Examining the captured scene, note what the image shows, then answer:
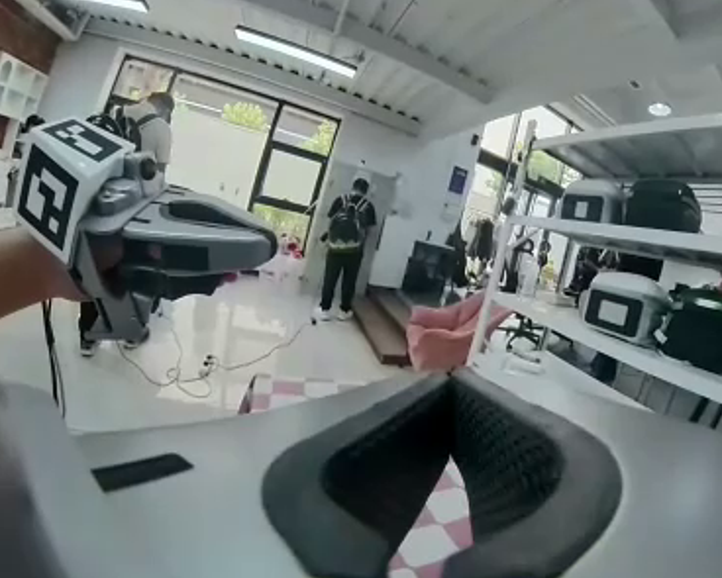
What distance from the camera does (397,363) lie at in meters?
2.695

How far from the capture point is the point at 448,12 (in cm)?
150.1

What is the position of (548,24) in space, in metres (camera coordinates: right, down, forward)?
(1.160, -1.778, 1.204)

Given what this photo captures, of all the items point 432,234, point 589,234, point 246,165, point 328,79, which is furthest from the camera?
point 432,234

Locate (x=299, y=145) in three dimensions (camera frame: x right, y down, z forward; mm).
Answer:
(-1024, -2094, 4262)

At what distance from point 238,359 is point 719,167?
10.225 feet

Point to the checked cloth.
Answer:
(414, 573)

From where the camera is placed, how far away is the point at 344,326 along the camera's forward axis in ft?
11.059

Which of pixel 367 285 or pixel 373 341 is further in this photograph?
pixel 367 285

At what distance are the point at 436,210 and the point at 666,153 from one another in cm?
399.1

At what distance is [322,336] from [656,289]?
2.740m

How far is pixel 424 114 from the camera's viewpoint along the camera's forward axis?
3812 mm

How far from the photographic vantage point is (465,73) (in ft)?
7.385

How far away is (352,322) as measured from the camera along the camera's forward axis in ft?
11.579

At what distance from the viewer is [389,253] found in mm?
4499

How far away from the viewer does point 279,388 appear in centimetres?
83.7

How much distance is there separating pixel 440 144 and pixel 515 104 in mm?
2315

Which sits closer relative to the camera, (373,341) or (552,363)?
(552,363)
